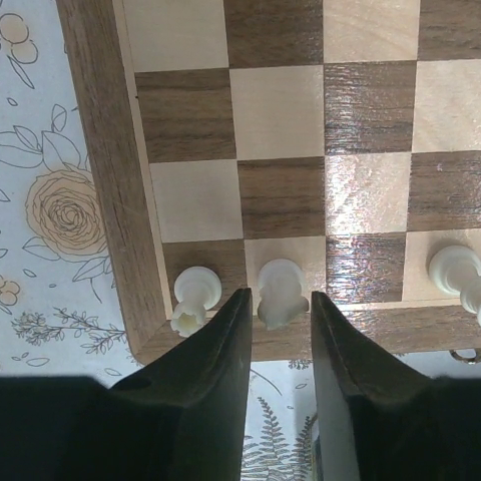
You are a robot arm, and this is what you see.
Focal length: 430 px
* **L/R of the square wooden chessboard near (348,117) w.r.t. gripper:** right
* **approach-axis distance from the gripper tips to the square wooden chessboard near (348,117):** 0.046 metres
